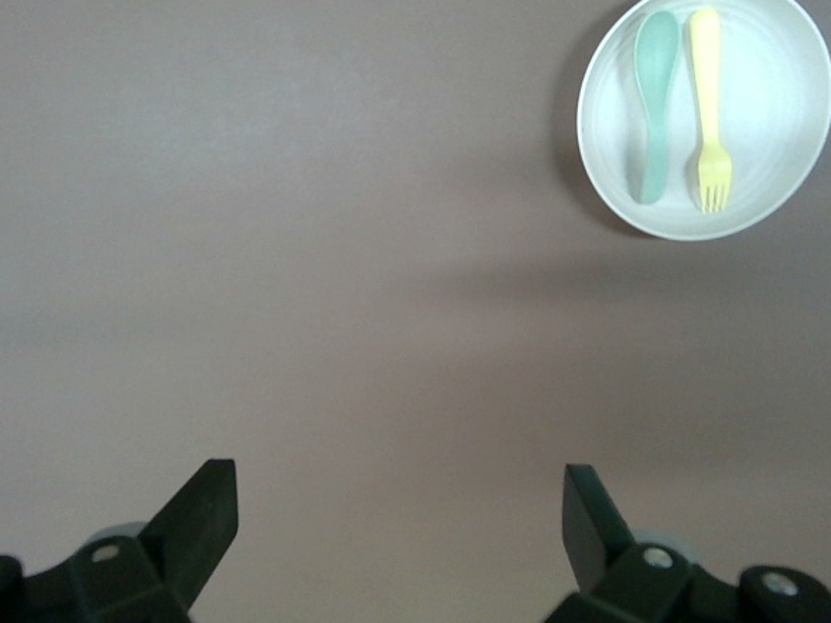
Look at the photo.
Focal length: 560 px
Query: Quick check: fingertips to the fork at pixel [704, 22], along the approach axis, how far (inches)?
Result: 11.4
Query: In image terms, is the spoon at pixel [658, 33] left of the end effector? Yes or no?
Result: no
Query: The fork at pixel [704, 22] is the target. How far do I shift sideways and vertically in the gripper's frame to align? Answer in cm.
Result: right: 22.0, up: 24.5
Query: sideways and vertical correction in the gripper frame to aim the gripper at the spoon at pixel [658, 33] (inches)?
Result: right: 7.2, up: 9.2
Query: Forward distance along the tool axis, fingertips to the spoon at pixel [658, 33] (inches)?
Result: 11.2
